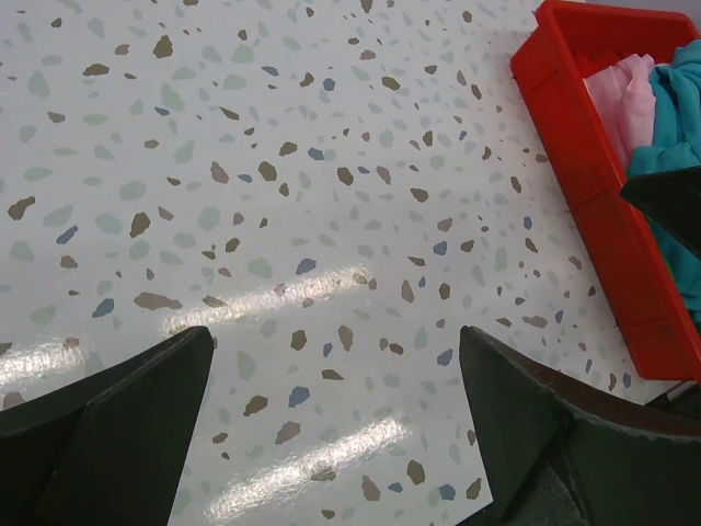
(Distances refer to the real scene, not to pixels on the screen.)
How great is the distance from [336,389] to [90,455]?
262 millimetres

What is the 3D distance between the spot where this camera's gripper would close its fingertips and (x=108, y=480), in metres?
0.078

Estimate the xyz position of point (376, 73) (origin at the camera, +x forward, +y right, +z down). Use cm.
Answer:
(44.2, 1.9, -20.0)

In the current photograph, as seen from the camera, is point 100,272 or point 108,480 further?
point 100,272

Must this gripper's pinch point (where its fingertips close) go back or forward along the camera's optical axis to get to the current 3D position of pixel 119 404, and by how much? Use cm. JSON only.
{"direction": "back", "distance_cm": 5.9}

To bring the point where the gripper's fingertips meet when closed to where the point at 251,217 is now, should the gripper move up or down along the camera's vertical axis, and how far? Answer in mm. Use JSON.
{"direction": "up", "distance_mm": 64}

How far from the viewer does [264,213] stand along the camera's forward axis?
35.2 cm

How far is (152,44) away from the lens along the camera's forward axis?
35.8 centimetres

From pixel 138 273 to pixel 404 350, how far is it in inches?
8.51

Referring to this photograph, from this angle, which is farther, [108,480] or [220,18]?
[220,18]

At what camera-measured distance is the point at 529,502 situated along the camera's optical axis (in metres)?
0.091

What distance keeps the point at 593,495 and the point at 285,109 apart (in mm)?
382

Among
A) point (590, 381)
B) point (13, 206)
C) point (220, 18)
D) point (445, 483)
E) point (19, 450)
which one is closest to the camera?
point (19, 450)

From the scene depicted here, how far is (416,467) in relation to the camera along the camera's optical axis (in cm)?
33.8

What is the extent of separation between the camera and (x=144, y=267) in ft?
1.002

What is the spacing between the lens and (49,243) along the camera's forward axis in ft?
0.943

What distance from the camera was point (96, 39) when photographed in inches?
13.43

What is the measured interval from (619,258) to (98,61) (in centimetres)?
51.6

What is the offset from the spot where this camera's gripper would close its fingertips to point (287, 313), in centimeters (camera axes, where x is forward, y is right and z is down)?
(18.7, -4.7, 1.3)

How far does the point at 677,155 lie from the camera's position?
0.416 meters

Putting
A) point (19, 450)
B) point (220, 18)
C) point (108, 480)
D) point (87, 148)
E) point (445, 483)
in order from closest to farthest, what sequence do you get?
point (19, 450) < point (108, 480) < point (87, 148) < point (445, 483) < point (220, 18)

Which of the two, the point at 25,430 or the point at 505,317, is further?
the point at 505,317

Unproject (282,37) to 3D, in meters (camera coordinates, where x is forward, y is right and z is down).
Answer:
(0.410, -0.073, -0.221)

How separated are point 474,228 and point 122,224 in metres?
0.315

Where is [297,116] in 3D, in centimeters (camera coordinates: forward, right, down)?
(39.1, -5.5, -13.8)

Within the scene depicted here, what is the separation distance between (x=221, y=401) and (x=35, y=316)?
0.433 ft

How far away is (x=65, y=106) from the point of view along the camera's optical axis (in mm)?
317
